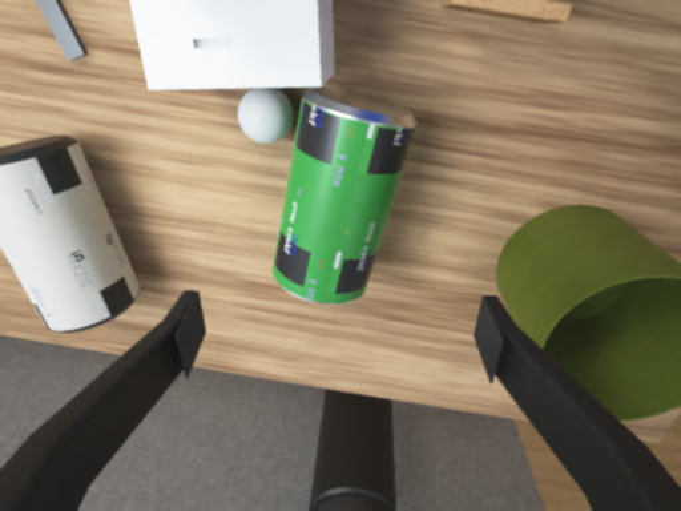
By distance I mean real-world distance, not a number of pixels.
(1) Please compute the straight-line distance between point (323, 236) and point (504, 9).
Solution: 14.5 centimeters
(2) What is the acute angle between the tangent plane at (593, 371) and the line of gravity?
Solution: 0°
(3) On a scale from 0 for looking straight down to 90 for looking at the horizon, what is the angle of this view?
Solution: 28°
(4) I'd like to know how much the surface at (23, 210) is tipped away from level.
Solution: 20°
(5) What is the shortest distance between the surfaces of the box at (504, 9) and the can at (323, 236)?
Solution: 5.6 centimeters
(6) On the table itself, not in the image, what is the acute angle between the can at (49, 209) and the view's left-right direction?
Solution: 81°
